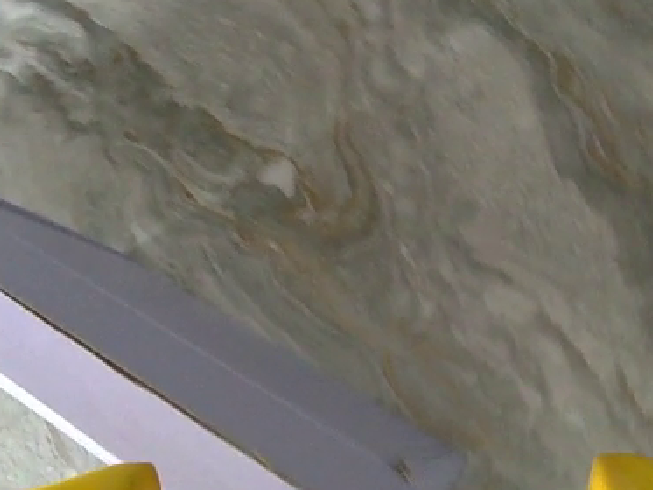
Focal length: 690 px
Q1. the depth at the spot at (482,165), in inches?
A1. ~13.0 inches

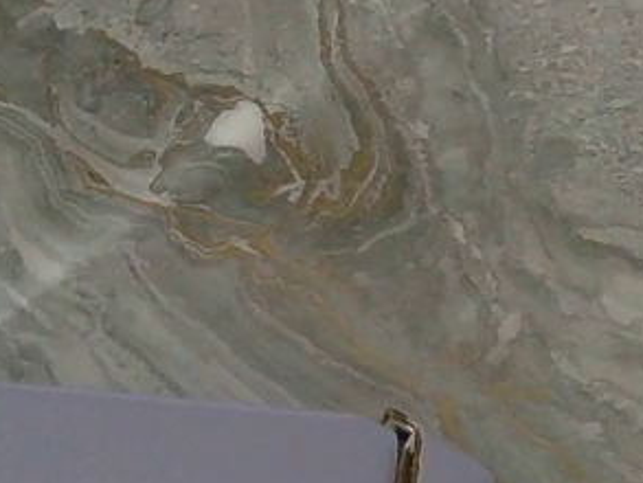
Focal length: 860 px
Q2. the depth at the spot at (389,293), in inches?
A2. ~9.9 inches

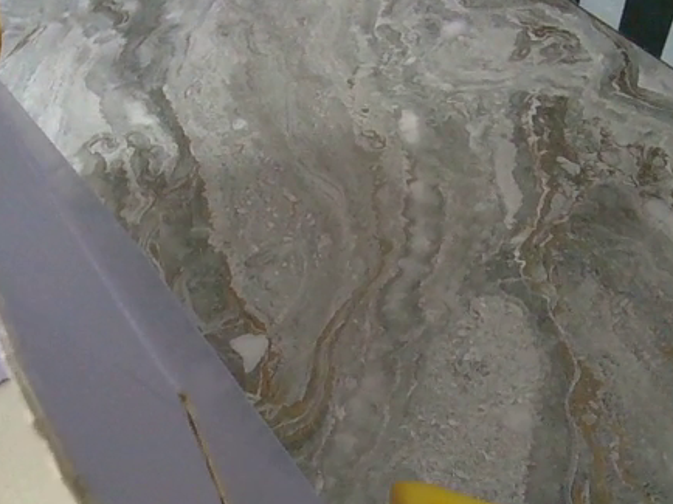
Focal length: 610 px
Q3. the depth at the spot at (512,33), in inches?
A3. ~17.3 inches

